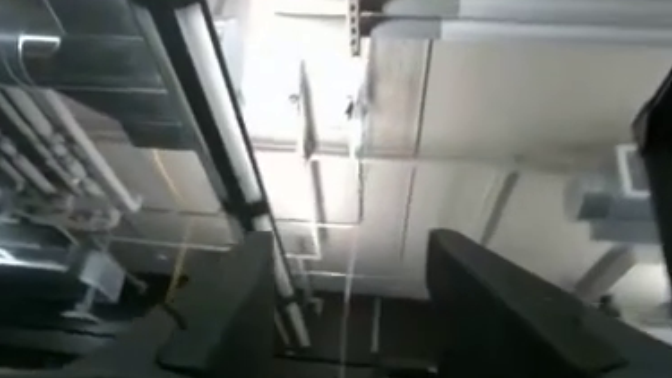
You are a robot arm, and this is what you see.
1. need distance the spot at pixel <122, 208> to the spot at pixel <251, 285>
[centimeters] Answer in a sentence.
They're about 441 centimetres apart.
2. need distance the spot at pixel <289, 42> to the spot at pixel <604, 260>
[centimeters] Answer in a sentence.
They're about 266 centimetres apart.
3. need distance the spot at pixel <441, 79> to the spot at pixel <671, 119>
[centimeters] Answer in a sentence.
They're about 192 centimetres apart.
4. Is the spot at pixel <289, 42> at less than 90 centimetres from the camera? Write 1 for yes and 0 for no.
0
5. the depth at the spot at pixel <604, 260>, in centimeters? Tell me briefly.
Maybe 379 centimetres.
